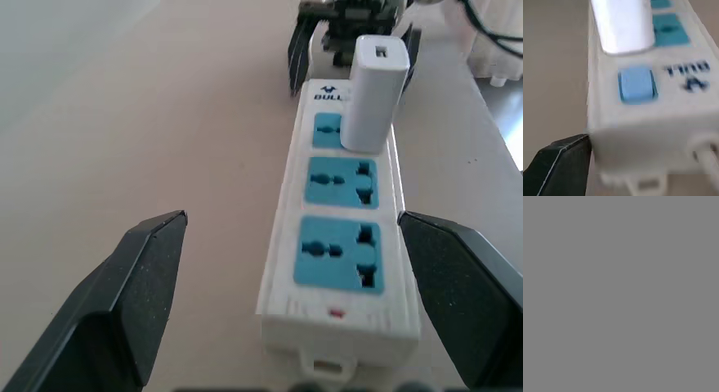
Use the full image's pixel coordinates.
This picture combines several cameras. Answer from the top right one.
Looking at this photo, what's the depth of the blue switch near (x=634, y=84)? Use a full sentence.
The camera sees the blue switch near (x=634, y=84) at a depth of 10.2 cm.

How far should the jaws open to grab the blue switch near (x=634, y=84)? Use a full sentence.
The physical width of the blue switch near (x=634, y=84) comes out to 1.4 cm.

